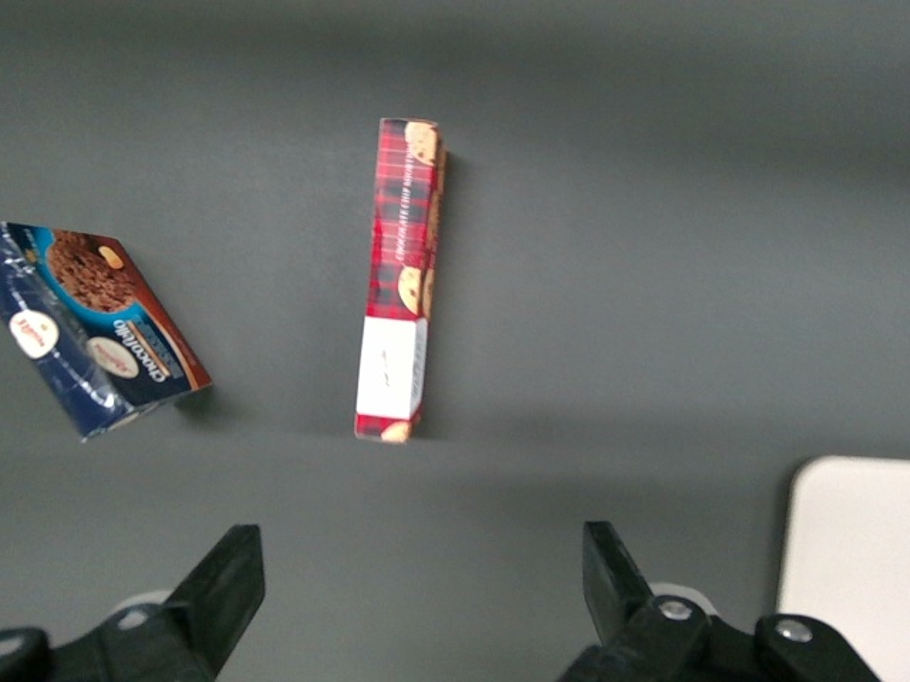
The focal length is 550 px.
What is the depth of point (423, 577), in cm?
50.2
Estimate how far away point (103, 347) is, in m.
0.385
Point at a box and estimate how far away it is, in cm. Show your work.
Position in the image: (400, 320)
Edges: (388, 441), (415, 120)
Size in the image = sqrt((415 - 388)^2 + (441 - 120)^2) = 322 px
Actual size: about 23.1 cm
Depth = focal length * actual size / size in the image = 550 * 23.1 / 322 = 39.5 cm
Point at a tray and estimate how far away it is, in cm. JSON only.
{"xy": [852, 570], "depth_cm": 50.1}
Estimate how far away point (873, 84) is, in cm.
46.3
